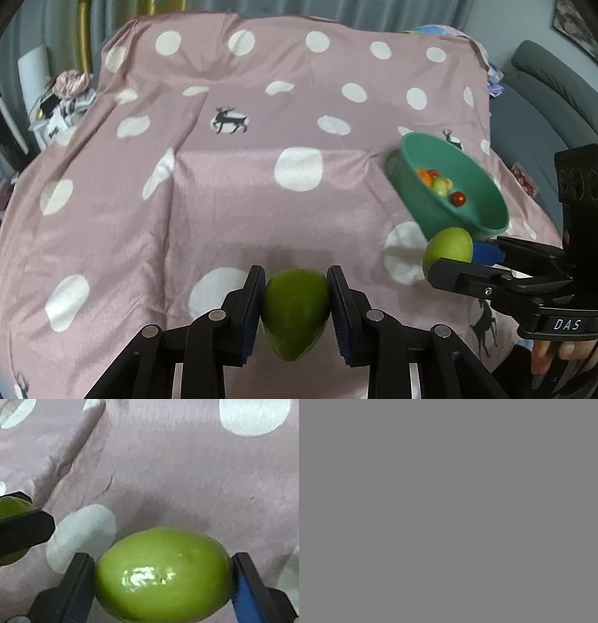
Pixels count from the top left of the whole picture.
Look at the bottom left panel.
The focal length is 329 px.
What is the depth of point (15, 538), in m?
0.151
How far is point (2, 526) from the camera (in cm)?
14.7
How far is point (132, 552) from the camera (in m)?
0.105
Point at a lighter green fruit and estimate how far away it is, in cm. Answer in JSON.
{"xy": [161, 577], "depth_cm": 9.7}
